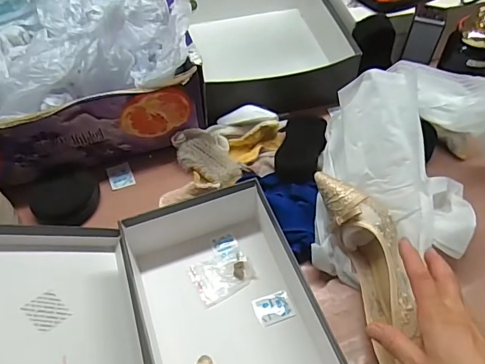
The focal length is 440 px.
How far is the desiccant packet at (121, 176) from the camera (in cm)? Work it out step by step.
Opposite edges: (108, 180), (132, 172)
True size ~ 3.8 cm
Size in pixels = sqrt((132 - 108)**2 + (180 - 172)**2) = 25 px
Distance from the camera = focal length * true size / size in pixels = 440 * 3.8 / 25 = 66.9 cm
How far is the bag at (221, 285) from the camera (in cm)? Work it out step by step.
Opposite edges: (196, 289), (249, 261)
True size ~ 7.7 cm
Size in pixels = sqrt((249 - 196)**2 + (289 - 261)**2) = 60 px
Distance from the camera = focal length * true size / size in pixels = 440 * 7.7 / 60 = 56.5 cm
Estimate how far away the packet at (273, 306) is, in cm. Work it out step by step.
Opposite edges: (255, 315), (290, 302)
True size ~ 4.6 cm
Size in pixels = sqrt((290 - 255)**2 + (315 - 302)**2) = 37 px
Distance from the camera = focal length * true size / size in pixels = 440 * 4.6 / 37 = 54.7 cm
